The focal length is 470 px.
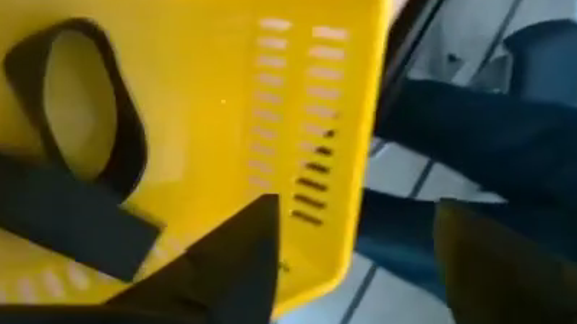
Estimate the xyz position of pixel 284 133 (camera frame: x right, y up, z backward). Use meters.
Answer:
(-0.002, 0.011, -0.184)

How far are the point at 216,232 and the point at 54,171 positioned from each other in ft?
0.259

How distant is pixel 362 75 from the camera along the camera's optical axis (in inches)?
6.14

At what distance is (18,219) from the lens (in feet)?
0.454

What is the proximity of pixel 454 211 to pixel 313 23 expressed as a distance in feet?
0.309

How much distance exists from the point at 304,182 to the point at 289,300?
0.043 meters

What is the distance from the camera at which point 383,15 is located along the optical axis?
0.145 m

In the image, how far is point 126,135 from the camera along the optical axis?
16.2 centimetres

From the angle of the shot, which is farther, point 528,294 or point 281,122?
point 281,122

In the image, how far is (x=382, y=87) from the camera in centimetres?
24.7

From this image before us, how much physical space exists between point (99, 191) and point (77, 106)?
2.9 cm

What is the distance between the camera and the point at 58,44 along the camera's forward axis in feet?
0.474

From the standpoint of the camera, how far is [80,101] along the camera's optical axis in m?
0.155

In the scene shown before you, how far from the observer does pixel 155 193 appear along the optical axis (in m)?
0.182

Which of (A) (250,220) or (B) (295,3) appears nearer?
(A) (250,220)

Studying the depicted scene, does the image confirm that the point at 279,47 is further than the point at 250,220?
Yes

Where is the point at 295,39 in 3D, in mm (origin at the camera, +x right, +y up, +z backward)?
(3, 45, -170)
